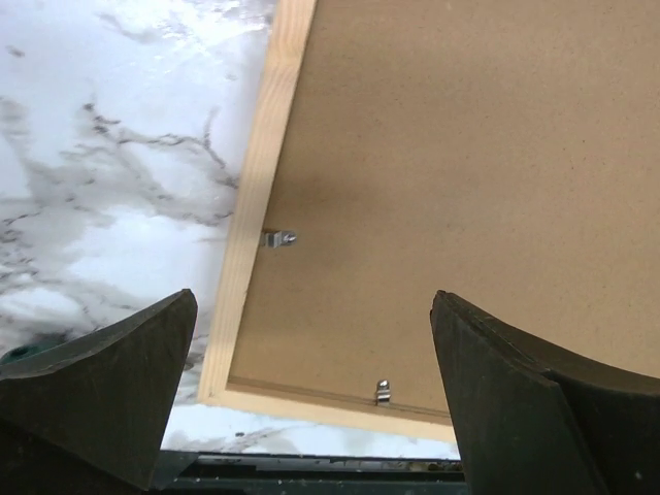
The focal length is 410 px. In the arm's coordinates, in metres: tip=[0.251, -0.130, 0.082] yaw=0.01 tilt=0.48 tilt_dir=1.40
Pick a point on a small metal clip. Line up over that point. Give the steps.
Small metal clip: at (384, 394)
Going straight down, the gripper lands at: (308, 235)
Error right in the image ≈ 0.046 m
Error up in the image ≈ -0.115 m
Image right, in the arm's axes = (cos(yaw), sin(yaw)) = (cos(0.01), sin(0.01)) = (1.000, 0.010)
Image up, in the arm's axes = (-sin(yaw), cos(yaw)) = (-0.010, 1.000)
Move = error right × image right + error up × image up = 0.046 × (1.000, 0.010) + (-0.115) × (-0.010, 1.000) = (0.047, -0.115) m
Goal = tip + move = (0.251, -0.130) + (0.047, -0.115) = (0.298, -0.245) m
Length of the move = √(0.047² + (-0.115)²) = 0.124 m
Lined up to begin with (within 0.02 m)? 0.124 ≥ 0.02, so no
